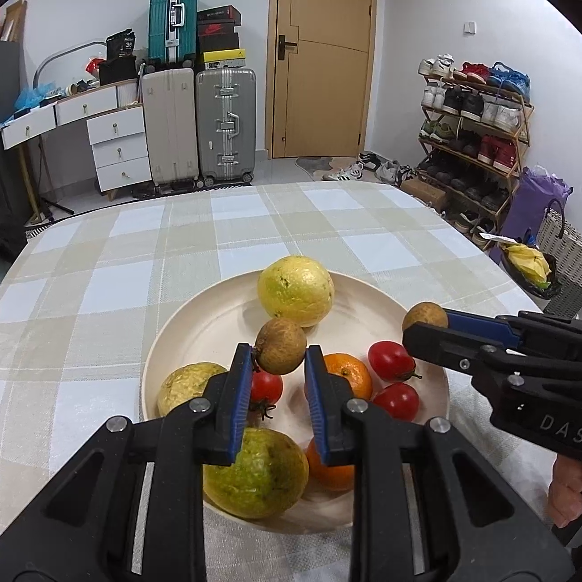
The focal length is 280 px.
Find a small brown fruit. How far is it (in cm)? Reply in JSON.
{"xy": [280, 346], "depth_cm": 13.6}
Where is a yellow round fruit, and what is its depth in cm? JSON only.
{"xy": [296, 290], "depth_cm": 21.7}
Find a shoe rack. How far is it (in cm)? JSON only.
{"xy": [474, 130], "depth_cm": 127.1}
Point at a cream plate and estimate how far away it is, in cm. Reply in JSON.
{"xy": [205, 327], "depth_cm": 24.5}
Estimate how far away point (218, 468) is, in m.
0.111
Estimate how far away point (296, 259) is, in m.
0.232
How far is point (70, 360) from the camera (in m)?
0.206
